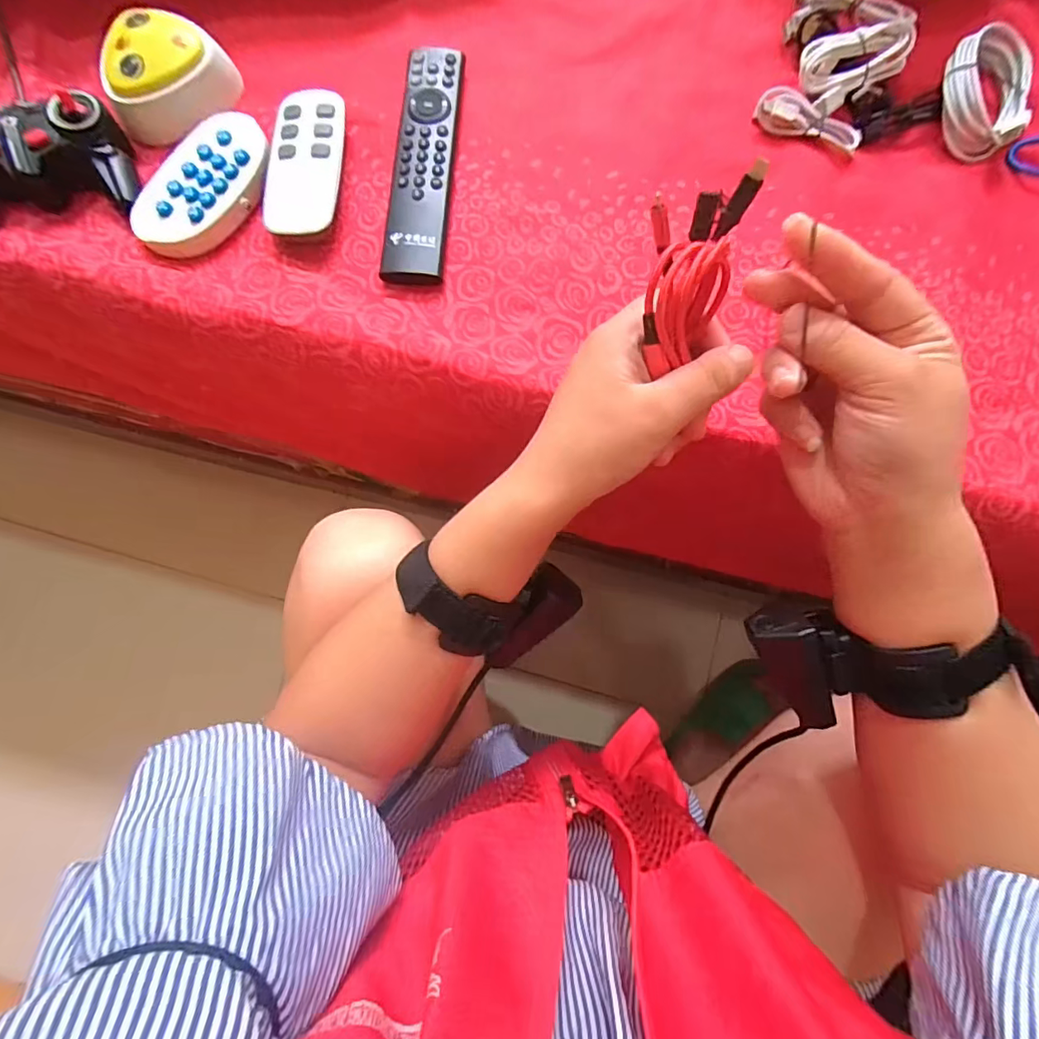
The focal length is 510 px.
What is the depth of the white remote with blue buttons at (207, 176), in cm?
35.0
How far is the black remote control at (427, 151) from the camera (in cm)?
35.2
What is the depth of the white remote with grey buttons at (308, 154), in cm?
35.1
